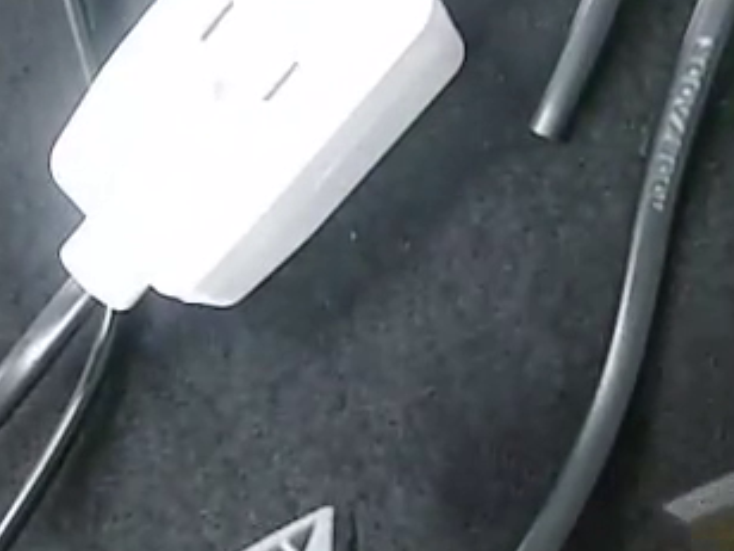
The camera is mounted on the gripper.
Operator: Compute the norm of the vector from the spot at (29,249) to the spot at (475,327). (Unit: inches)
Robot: 2.8 in
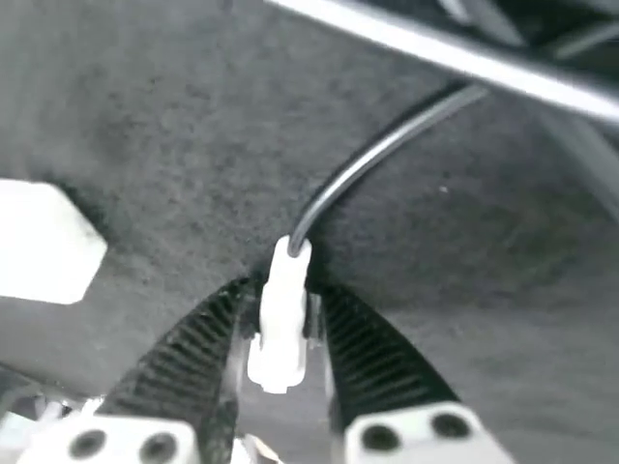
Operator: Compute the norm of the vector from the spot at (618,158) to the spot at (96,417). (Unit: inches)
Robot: 3.9 in
